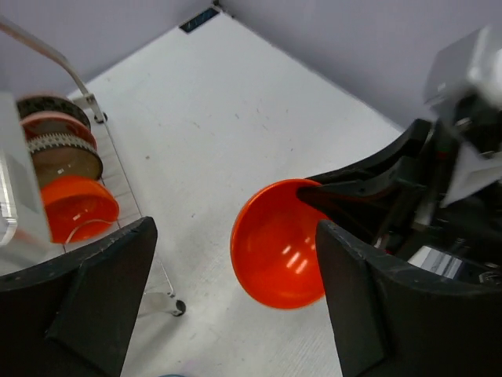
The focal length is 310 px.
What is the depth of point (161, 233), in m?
0.503
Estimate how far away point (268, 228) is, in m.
0.293
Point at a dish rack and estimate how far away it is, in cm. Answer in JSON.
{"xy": [159, 298], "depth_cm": 33.9}
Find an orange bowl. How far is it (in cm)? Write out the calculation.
Location: (272, 241)
Edge pixels: (275, 307), (280, 181)
Span in pixels = √((280 − 275)² + (307 − 181)²) = 126 px
True span ≈ 10.9 cm
Depth = focal length × true span / span in pixels = 310 × 10.9 / 126 = 26.8 cm
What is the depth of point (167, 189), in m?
0.535
